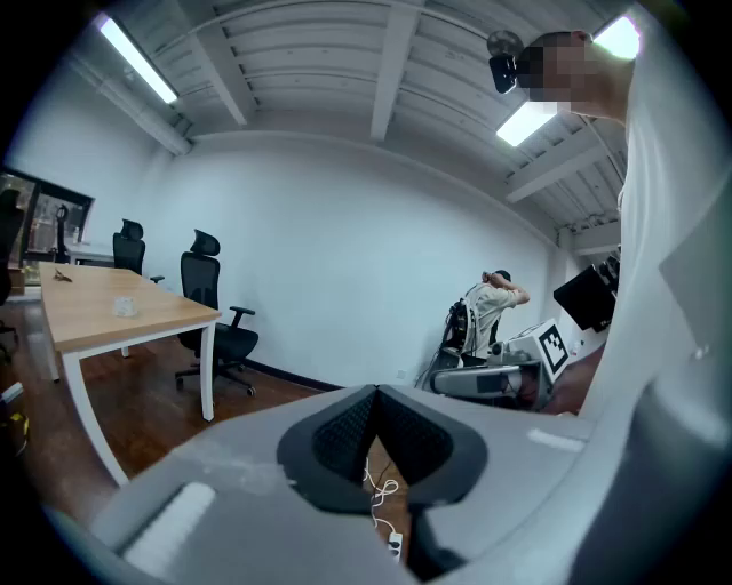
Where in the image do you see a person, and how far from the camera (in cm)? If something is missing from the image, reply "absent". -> (494, 305), 118 cm
